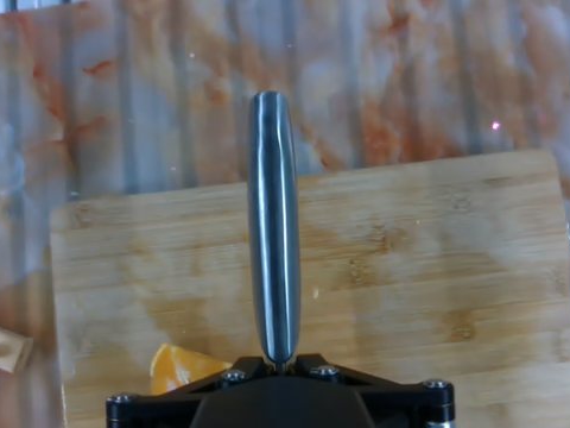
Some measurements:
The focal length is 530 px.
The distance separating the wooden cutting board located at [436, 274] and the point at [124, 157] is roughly 224 mm.
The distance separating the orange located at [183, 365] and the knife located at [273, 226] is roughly 202 mm.
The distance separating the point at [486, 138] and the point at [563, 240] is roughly 84 mm.
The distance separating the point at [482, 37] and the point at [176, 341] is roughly 293 mm.
